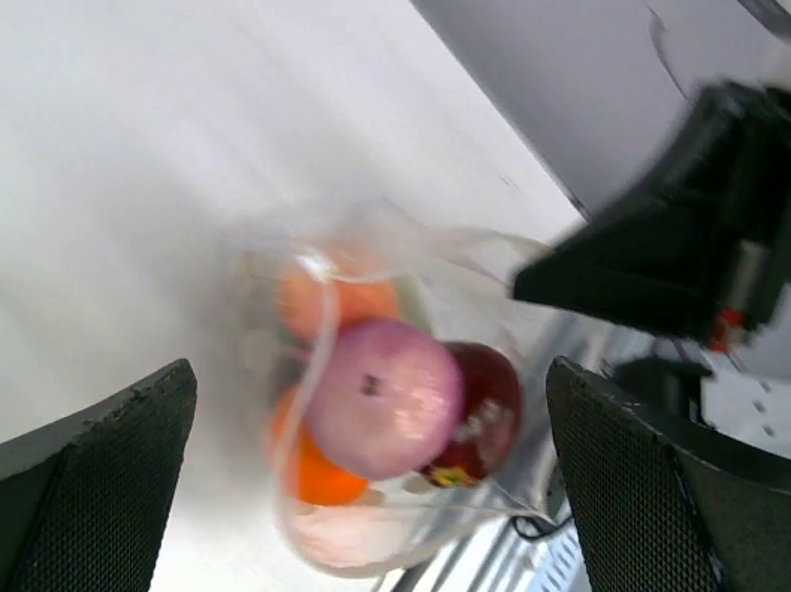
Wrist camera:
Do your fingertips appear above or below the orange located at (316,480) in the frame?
above
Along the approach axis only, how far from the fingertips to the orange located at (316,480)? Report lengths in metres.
0.044
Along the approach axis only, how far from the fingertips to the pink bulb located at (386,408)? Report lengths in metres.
0.050
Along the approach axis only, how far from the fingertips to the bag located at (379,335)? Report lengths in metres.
0.085
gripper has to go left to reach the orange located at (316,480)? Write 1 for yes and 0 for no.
1
